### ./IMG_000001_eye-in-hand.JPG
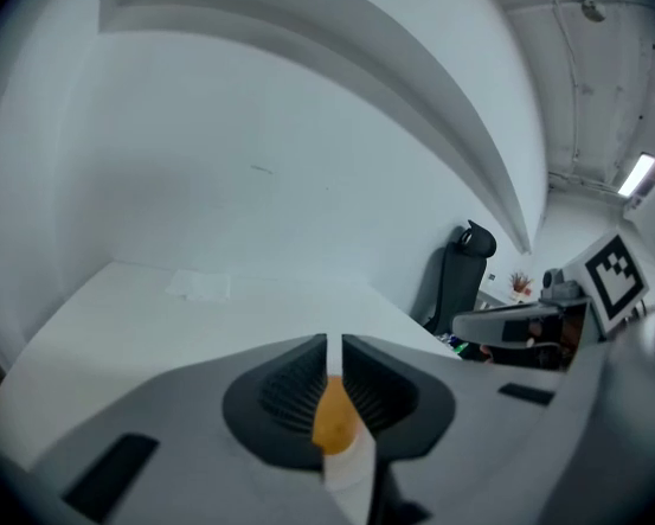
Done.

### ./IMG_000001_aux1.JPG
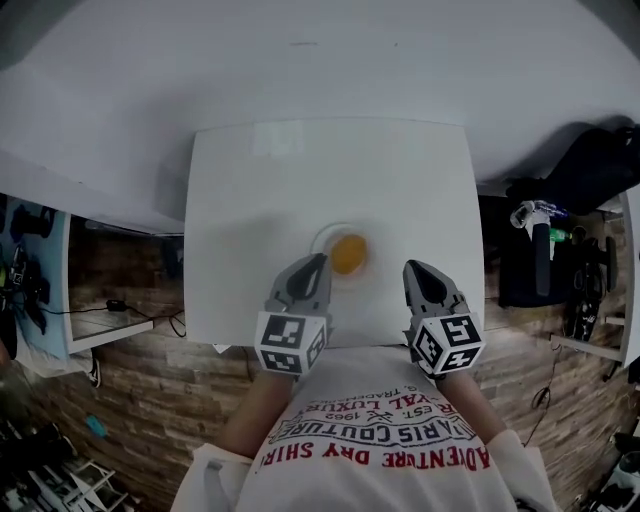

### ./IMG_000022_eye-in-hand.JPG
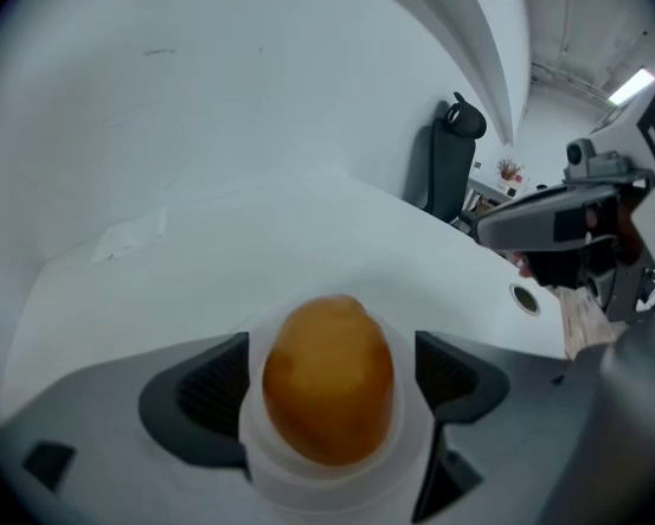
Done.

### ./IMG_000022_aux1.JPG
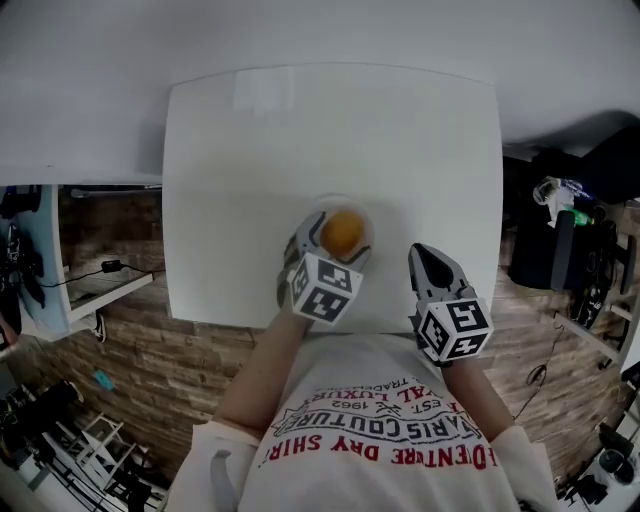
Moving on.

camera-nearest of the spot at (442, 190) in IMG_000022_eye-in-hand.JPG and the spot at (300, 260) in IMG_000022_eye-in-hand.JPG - the spot at (300, 260) in IMG_000022_eye-in-hand.JPG
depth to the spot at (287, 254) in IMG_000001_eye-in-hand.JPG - 474 millimeters
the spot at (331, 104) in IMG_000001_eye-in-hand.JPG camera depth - 354 millimeters
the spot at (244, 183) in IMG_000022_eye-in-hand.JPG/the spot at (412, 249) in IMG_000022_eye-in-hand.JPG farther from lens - the spot at (244, 183) in IMG_000022_eye-in-hand.JPG
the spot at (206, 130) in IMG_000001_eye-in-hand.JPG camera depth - 283 millimeters
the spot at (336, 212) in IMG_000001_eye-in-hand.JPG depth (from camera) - 485 millimeters
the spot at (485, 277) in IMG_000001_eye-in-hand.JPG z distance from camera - 1330 millimeters
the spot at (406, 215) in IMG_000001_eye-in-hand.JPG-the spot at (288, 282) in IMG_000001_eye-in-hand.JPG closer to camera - the spot at (288, 282) in IMG_000001_eye-in-hand.JPG
